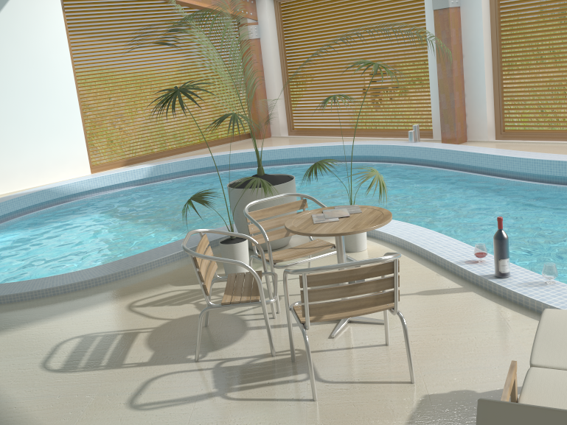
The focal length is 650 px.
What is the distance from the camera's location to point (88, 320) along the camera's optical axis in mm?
4987

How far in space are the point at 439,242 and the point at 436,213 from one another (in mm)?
2250

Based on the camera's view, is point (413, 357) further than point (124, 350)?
No

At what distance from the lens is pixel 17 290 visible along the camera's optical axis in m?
5.63

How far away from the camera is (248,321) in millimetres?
4641

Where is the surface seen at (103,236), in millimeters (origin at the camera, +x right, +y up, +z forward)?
(-2380, -322, 8552)

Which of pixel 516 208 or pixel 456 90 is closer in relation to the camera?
pixel 516 208

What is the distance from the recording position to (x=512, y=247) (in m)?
6.39

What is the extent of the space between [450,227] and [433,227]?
0.18 metres

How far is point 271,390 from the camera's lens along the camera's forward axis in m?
3.66

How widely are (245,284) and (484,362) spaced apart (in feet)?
5.06

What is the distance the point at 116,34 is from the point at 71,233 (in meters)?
5.41

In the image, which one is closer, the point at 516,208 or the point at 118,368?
the point at 118,368

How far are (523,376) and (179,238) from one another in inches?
205

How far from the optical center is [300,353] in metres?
4.07

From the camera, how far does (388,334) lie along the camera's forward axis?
403cm

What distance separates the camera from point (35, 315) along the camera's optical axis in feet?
17.1

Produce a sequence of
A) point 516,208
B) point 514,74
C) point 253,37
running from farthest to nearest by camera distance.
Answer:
point 253,37 > point 514,74 > point 516,208

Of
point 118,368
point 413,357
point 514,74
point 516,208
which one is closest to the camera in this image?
point 413,357

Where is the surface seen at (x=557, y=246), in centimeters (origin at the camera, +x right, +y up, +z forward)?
(256, -32, 628)

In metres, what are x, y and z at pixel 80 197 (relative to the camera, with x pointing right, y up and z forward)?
(-3.59, 0.26, 11.43)

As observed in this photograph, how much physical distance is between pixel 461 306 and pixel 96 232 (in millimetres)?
5751

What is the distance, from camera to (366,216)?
4.29 metres
